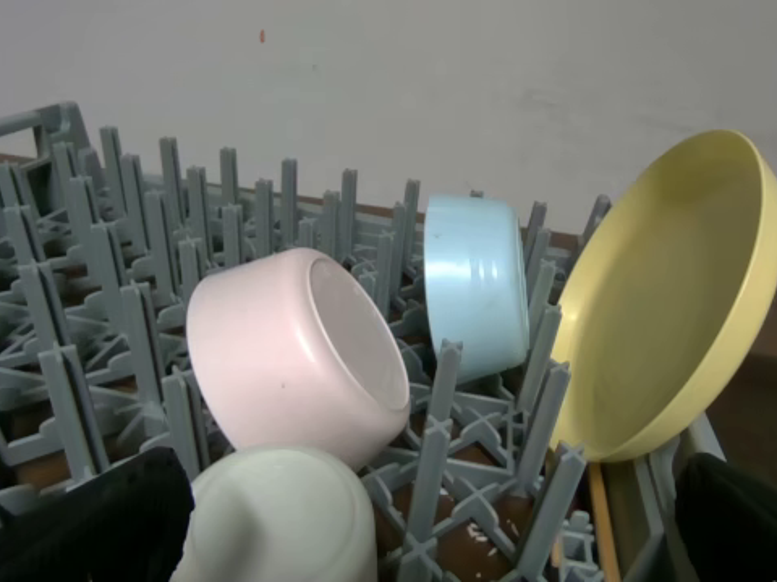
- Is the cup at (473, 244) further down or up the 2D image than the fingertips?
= Up.
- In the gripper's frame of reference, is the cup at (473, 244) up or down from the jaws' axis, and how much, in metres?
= down by 0.026
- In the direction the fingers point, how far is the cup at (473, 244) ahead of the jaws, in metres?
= 0.185
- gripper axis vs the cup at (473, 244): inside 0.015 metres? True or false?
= False.
